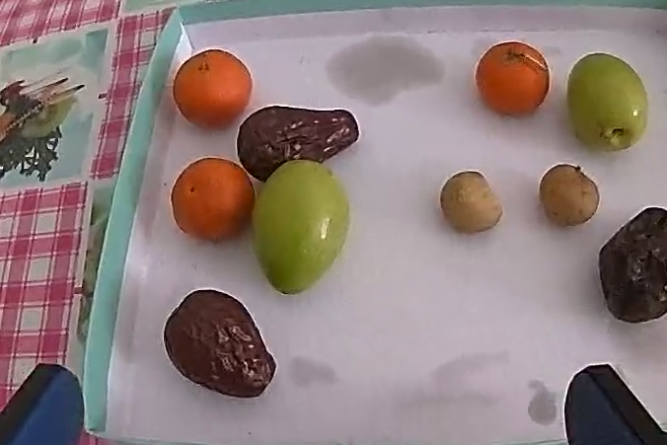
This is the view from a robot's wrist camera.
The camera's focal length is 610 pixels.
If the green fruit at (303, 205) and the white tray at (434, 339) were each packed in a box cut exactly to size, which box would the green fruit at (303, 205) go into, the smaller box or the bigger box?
The smaller box
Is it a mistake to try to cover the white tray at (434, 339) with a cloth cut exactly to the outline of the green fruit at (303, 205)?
Yes
